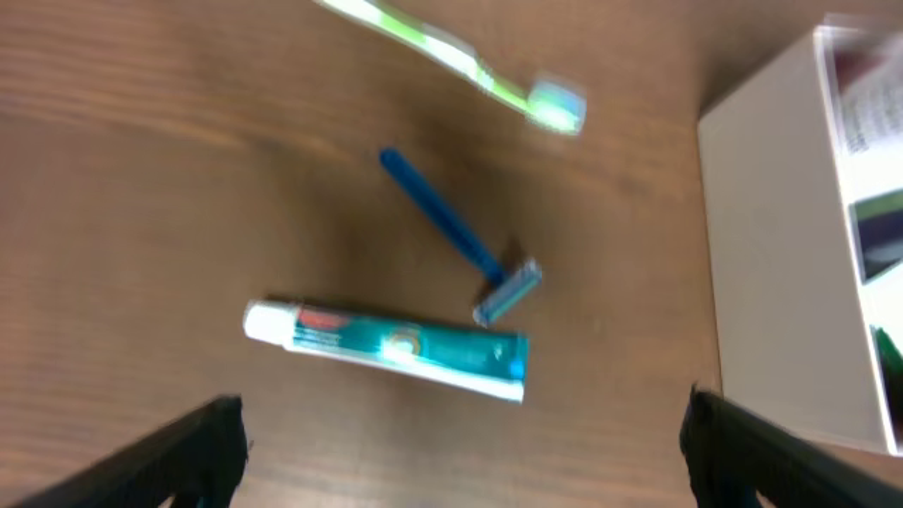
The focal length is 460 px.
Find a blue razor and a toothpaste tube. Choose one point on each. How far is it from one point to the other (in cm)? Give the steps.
Blue razor: at (512, 287), depth ≈ 25.3 cm
Toothpaste tube: at (459, 357), depth ≈ 24.2 cm
Difference across the image ≈ 4.7 cm
Depth difference = 25.3 − 24.2 = 1.1 cm
Distance = √(difference across the image² + depth difference²) = √(4.7² + 1.1²) = 4.8 cm
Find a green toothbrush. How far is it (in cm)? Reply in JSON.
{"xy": [553, 105], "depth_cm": 29.0}
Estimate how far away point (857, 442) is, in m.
0.181
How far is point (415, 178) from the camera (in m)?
0.268
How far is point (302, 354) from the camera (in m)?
0.242
